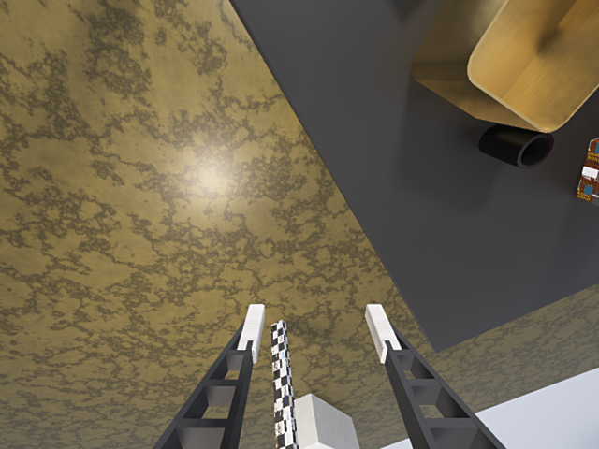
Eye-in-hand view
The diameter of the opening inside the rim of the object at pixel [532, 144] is 1.0 inches.
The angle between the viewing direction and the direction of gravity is 34 deg.
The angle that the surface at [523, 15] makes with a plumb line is 90 deg.
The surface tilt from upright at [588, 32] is 0 deg.
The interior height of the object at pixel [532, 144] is 1.7 inches.
